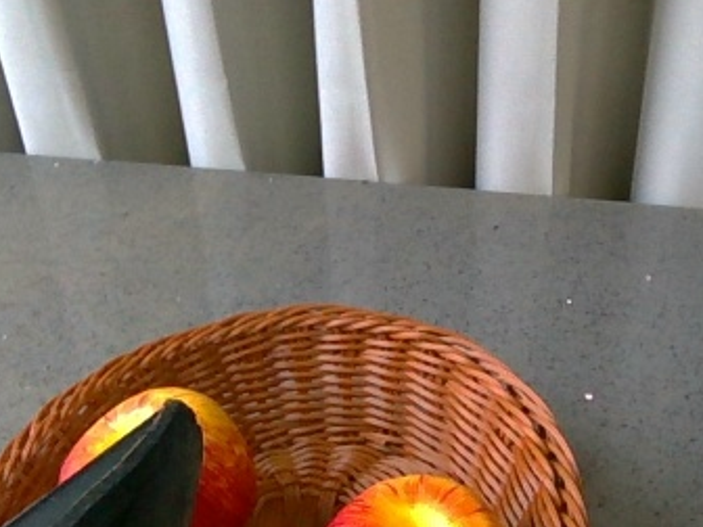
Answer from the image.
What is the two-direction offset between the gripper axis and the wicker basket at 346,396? Left: 6.3 cm; down: 20.1 cm.
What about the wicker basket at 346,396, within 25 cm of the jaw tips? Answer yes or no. No.
